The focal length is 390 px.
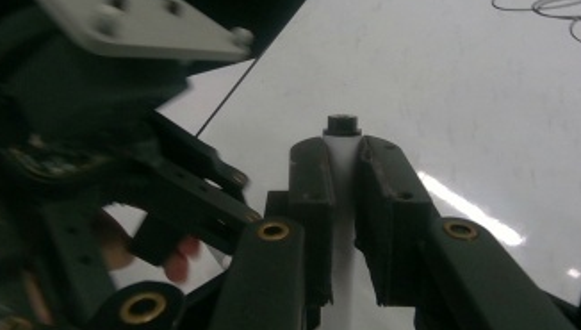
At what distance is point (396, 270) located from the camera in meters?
0.07

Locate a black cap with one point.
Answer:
(341, 123)

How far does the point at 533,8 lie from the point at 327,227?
23.1cm

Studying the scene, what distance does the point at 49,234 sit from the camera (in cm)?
10.6

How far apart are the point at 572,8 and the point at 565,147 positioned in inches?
3.46

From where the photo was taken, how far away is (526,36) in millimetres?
219

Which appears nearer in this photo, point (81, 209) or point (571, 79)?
point (81, 209)

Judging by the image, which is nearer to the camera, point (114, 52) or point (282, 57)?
point (114, 52)

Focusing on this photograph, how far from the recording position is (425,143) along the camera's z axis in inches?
9.01

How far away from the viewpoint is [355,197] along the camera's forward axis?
9.5cm

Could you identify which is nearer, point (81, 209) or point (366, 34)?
point (81, 209)

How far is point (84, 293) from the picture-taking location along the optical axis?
10.0cm

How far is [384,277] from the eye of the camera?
0.08m

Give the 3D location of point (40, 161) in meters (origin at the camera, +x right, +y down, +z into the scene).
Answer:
(-0.072, -0.001, 0.114)

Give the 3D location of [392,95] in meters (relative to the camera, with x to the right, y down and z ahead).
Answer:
(0.068, -0.046, 0.253)

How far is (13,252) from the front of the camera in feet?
0.32

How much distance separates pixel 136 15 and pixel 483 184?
0.598 ft

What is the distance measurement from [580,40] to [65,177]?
0.25 meters
